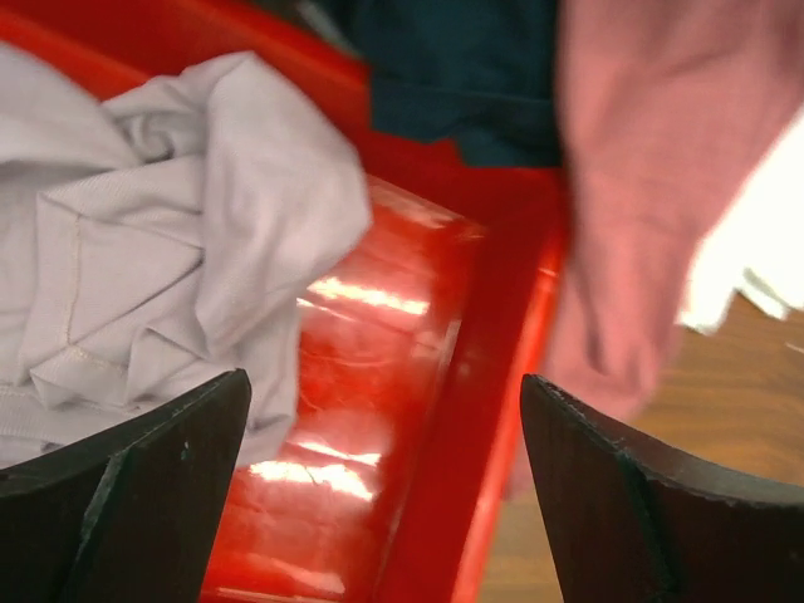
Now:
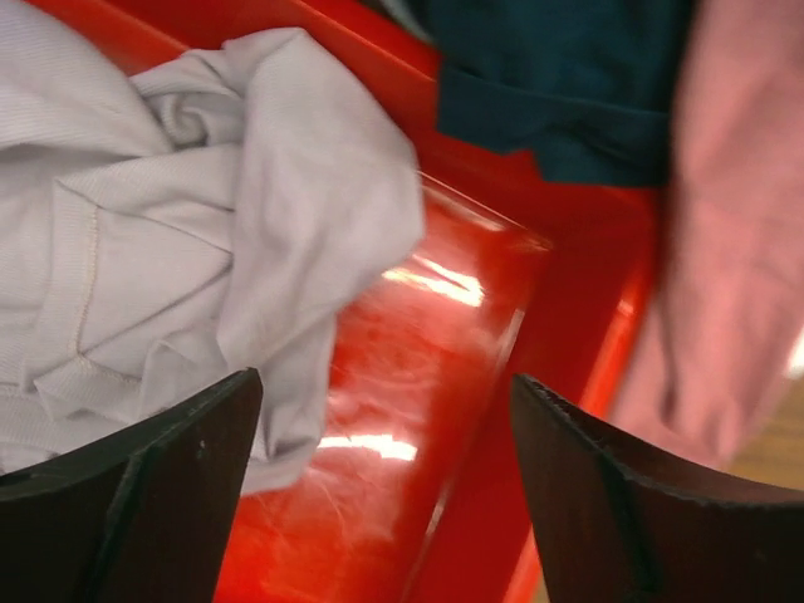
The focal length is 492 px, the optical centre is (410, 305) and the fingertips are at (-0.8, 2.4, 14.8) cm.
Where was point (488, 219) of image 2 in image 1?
[427, 210]
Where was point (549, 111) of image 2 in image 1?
[461, 105]
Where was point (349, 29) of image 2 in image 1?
[290, 51]
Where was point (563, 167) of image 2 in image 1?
[481, 153]
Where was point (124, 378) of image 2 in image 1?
[112, 365]
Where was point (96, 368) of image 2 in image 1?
[86, 355]
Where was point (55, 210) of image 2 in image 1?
[40, 221]
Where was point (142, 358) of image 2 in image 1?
[128, 344]
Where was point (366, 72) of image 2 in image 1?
[308, 85]
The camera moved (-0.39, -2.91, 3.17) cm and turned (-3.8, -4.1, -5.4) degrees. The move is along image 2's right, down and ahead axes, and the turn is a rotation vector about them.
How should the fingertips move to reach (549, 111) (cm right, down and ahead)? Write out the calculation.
In image 1: (461, 105)
Lens distortion: small
Without the rotation = (461, 105) rotated by (3.8, 4.1, 5.4) degrees = (520, 71)
Shift in y = 71 - 111 = -40 px
Pixels from centre = 71 - 305 = -234 px
Depth = (focal length · move down - pixels from centre · move ahead) / shift = (492 · (-2.91) - (-234) · 3.17) / (-40) = (-1431.72 - (-741.78)) / (-40) = -689.94 / (-40) = 17.2 cm
Right of the camera = (x - centre x) · depth / focal length = (549 - 410) · 17.2 / 492 = 4.9 cm
Down from the camera = (y - centre y) · depth / focal length = (111 - 305) · 17.2 / 492 = -6.8 cm
Offset = (right, down, depth) - fingertips = (4.9, -6.8, 17.2) - (-0.8, 2.4, 14.8) = (5.7, -9.2, 2.4) cm
Would closing now pinch that exact spot? no
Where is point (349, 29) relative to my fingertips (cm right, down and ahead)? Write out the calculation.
In image 1: (290, 51)
Lens distortion: small
Without the rotation = (290, 51) rotated by (3.8, 4.1, 5.4) degrees = (349, 3)
Shift in y = 3 - 29 = -26 px
Pixels from centre = 3 - 305 = -302 px
Depth = (focal length · move down - pixels from centre · move ahead) / shift = (492 · (-2.91) - (-302) · 3.17) / (-26) = (-1431.72 - (-957.34)) / (-26) = -474.38 / (-26) = 18.2 cm
Right of the camera = (x - centre x) · depth / focal length = (349 - 410) · 18.2 / 492 = -2.3 cm
Down from the camera = (y - centre y) · depth / focal length = (29 - 305) · 18.2 / 492 = -10.2 cm
Offset = (right, down, depth) - fingertips = (-2.3, -10.2, 18.2) - (-0.8, 2.4, 14.8) = (-1.5, -12.6, 3.4) cm
Would closing now pinch that exact spot? no
